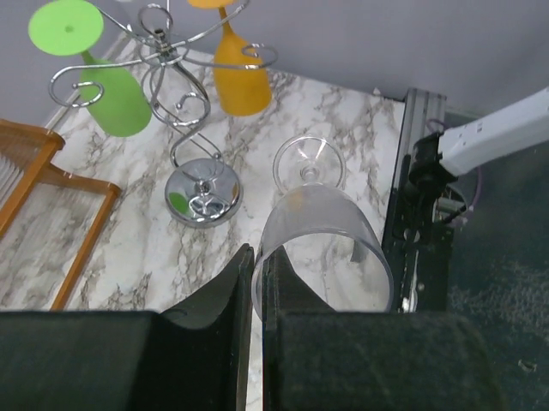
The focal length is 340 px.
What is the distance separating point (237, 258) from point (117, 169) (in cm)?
63.3

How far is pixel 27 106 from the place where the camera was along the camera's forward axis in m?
0.665

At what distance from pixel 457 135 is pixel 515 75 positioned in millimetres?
342

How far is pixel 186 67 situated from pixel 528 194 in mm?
809

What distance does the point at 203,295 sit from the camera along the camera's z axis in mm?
88

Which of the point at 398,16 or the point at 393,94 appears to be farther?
the point at 393,94

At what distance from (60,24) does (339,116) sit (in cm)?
55.3

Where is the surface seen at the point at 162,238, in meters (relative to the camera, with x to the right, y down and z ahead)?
(-0.209, 0.052, 0.609)

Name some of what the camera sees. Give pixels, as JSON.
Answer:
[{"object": "clear wine glass", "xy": [322, 244]}, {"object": "wine glass rack", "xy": [203, 193]}]

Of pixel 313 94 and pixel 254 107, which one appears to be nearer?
pixel 254 107

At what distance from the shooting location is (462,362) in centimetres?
3.0

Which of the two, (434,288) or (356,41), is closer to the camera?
(434,288)

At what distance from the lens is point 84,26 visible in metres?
0.358

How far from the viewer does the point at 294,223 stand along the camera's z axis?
138 mm

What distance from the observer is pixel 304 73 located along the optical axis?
2.797 ft

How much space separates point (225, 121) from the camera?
2.431ft

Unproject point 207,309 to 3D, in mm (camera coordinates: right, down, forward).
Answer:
(-16, 23, 78)

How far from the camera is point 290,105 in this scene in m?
0.772
